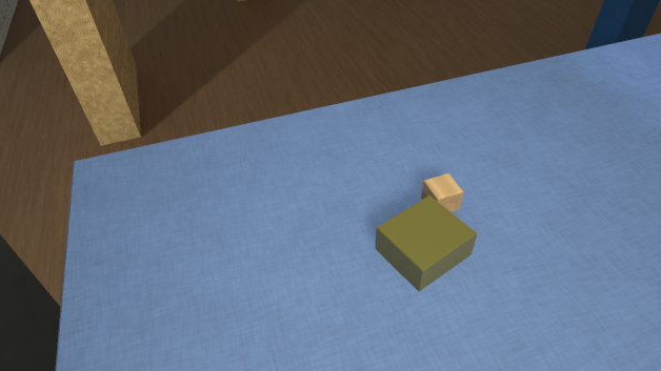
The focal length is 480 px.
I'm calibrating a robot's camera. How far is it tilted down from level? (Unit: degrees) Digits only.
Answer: 45
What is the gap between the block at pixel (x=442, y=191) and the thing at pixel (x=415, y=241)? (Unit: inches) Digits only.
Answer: 0.2
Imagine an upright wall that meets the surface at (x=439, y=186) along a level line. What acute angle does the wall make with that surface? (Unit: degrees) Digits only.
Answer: 90
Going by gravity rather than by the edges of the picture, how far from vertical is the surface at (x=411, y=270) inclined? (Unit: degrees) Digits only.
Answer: 0
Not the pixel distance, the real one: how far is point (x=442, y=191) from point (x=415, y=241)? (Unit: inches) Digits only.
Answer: 2.9
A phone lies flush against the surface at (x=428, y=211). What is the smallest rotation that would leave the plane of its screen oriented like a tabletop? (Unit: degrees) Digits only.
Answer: 0
